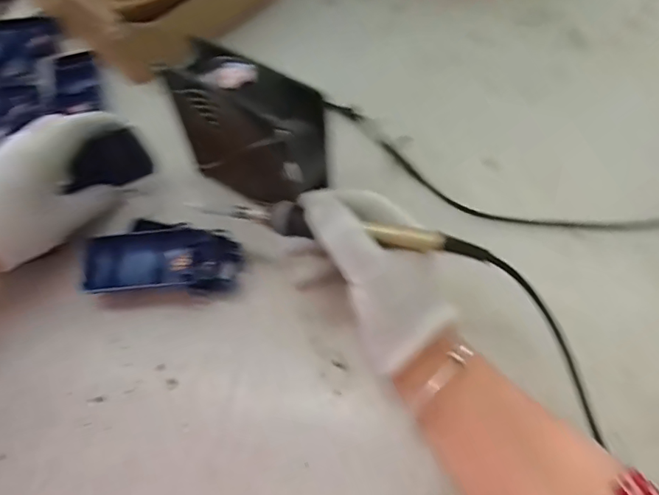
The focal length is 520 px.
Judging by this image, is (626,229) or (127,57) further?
(127,57)

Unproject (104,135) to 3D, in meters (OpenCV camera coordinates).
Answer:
(-0.168, -0.084, 0.385)

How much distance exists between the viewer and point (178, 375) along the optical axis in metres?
0.361

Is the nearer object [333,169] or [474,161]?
[333,169]

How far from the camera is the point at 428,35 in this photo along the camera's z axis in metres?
0.536

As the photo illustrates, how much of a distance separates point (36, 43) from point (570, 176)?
0.510 metres

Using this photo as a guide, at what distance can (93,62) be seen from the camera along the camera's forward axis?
488mm

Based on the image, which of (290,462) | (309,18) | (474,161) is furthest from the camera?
(309,18)

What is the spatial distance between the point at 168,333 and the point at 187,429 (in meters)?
0.070

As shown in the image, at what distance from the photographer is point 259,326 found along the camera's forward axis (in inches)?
15.01

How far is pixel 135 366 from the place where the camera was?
364 millimetres

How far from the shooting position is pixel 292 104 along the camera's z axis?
1.135 feet

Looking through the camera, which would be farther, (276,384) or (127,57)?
(127,57)

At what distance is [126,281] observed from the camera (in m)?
0.376

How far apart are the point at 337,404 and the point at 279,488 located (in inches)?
2.48

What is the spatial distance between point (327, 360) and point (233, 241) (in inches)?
4.49

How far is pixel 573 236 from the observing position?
0.412 m

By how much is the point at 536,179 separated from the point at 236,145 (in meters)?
0.259

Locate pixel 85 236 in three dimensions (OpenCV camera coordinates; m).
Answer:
(-0.180, -0.008, 0.382)

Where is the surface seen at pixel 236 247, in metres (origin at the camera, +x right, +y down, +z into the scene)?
(-0.071, 0.000, 0.396)

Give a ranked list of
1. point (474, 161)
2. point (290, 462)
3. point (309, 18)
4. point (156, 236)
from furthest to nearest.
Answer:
point (309, 18) > point (474, 161) > point (156, 236) > point (290, 462)

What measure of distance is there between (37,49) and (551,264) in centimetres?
50.0

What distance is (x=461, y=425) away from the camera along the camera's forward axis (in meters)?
0.317
